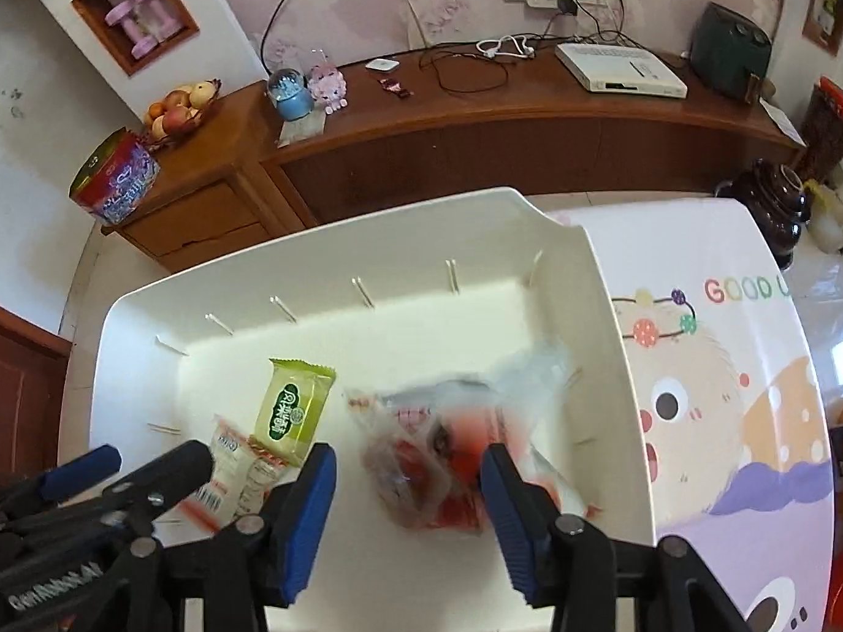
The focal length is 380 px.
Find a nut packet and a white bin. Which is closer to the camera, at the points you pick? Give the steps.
Nut packet: pixel (299, 387), depth ~ 23.5 cm
White bin: pixel (394, 623), depth ~ 18.8 cm
Compare the depths: 18.8 < 23.5
Closer: white bin
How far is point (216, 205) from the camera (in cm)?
78.2
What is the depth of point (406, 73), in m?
0.818
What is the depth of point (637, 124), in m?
0.693
